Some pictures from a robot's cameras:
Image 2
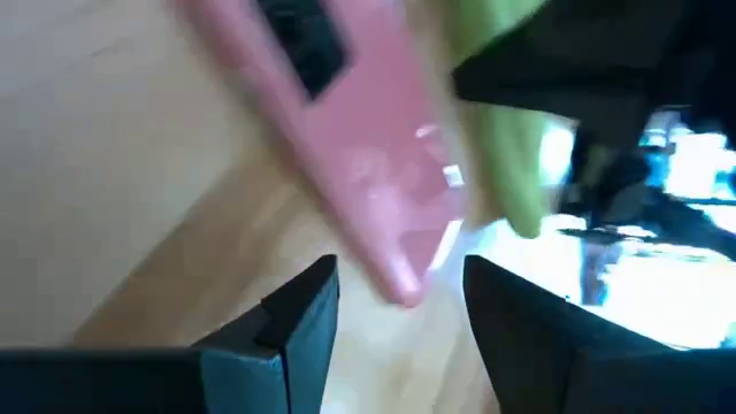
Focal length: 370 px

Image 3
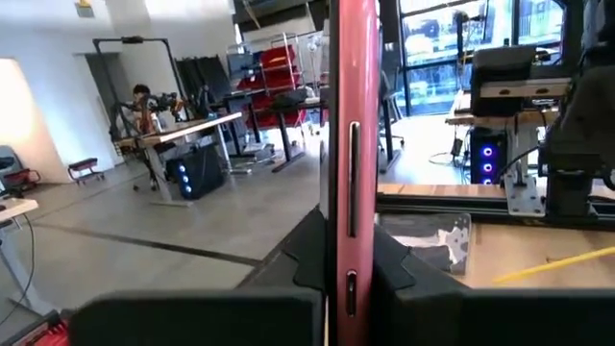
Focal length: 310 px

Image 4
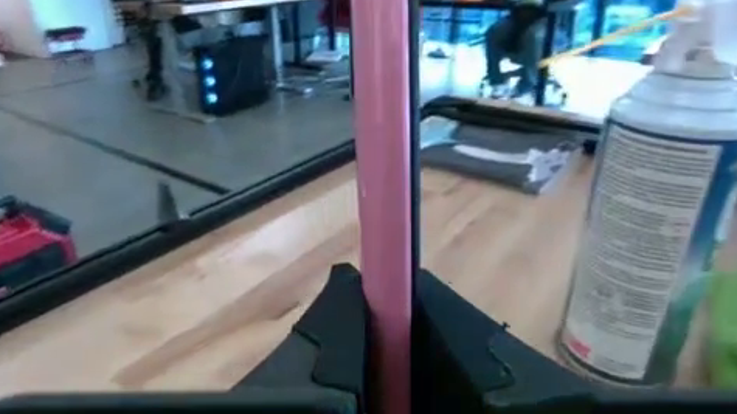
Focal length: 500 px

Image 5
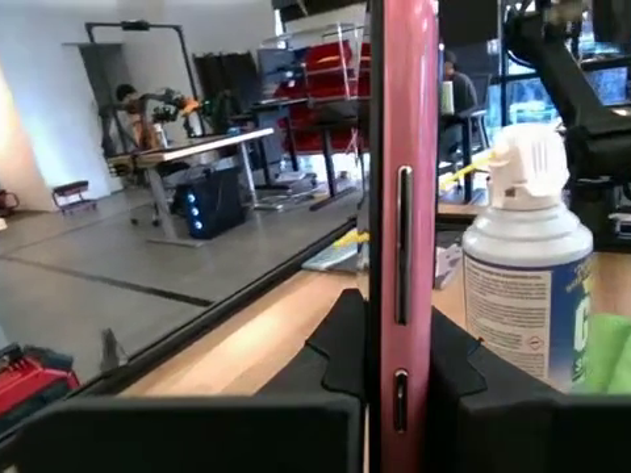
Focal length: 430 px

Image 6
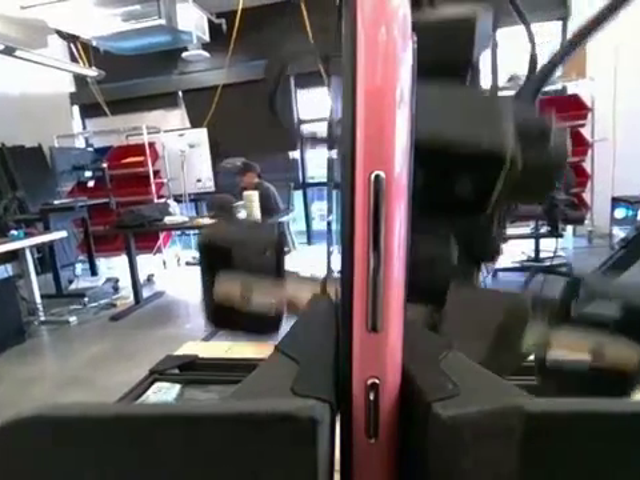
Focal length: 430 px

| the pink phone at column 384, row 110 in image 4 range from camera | 3 inches |
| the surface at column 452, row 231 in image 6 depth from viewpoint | 7 inches |
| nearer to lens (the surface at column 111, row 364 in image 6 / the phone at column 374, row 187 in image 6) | the phone at column 374, row 187 in image 6 |
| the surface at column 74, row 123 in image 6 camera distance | 198 inches |
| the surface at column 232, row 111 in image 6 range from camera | 191 inches |
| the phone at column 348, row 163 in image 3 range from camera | 3 inches |
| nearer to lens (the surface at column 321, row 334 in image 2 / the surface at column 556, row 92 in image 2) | the surface at column 321, row 334 in image 2 |
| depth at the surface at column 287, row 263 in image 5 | 25 inches |
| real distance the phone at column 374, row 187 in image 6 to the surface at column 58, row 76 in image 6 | 233 inches |
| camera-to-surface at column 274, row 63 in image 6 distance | 187 inches |
